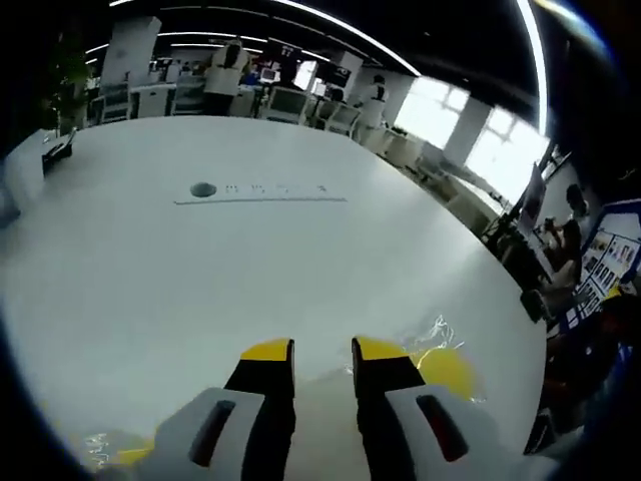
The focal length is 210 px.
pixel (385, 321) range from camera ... 208 mm
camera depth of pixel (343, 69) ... 2672 mm
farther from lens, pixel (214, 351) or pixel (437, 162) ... pixel (437, 162)
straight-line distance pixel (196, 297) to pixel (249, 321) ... 52 mm
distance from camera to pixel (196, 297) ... 157 mm
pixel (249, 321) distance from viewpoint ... 161 mm
